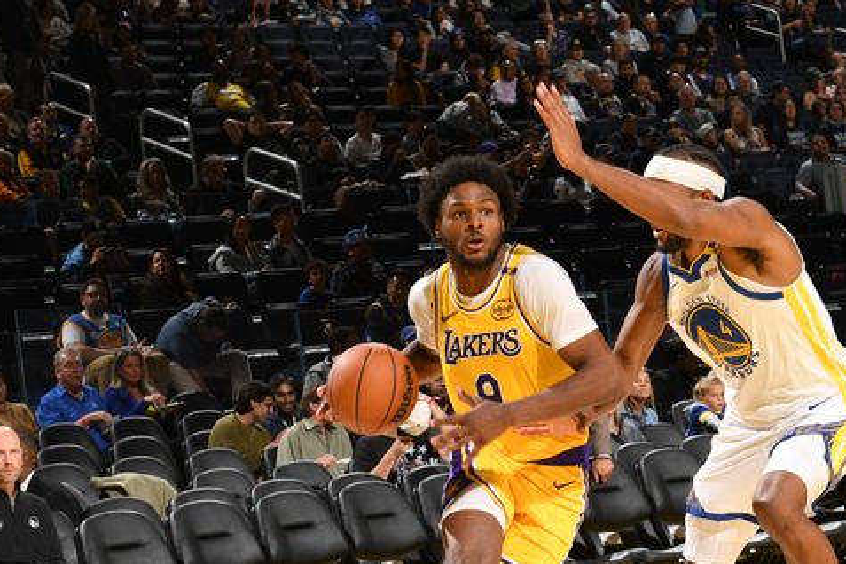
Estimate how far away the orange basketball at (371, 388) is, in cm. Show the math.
Opposite edges: (371, 342), (371, 435)
Physical span ~ 27.6 cm
Span in the image = 435 - 342 = 93 px
Focal length ~ 1910 px
Distance = focal length * physical span / span in the image = 1910 * 27.6 / 93 = 566.8 cm
